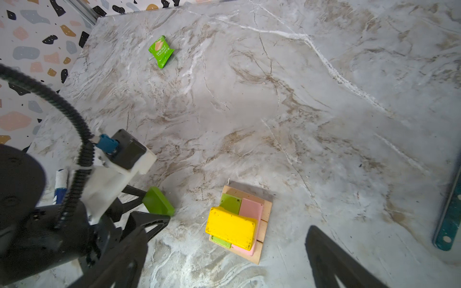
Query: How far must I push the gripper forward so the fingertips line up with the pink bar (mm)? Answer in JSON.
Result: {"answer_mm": 95}
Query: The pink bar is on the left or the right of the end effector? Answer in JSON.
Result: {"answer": "right"}
